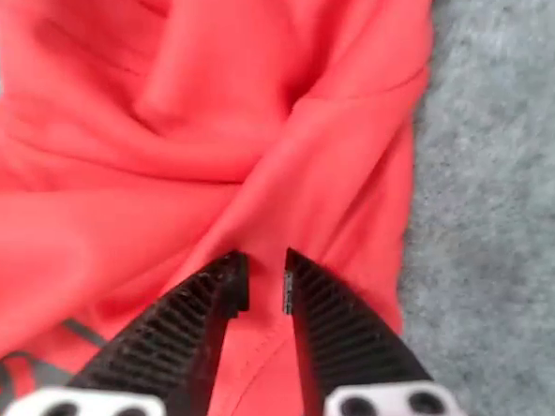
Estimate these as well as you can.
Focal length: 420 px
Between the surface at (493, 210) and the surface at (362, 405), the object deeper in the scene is the surface at (493, 210).
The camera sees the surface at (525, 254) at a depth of 12.9 cm.
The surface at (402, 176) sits 12.4 cm from the camera.
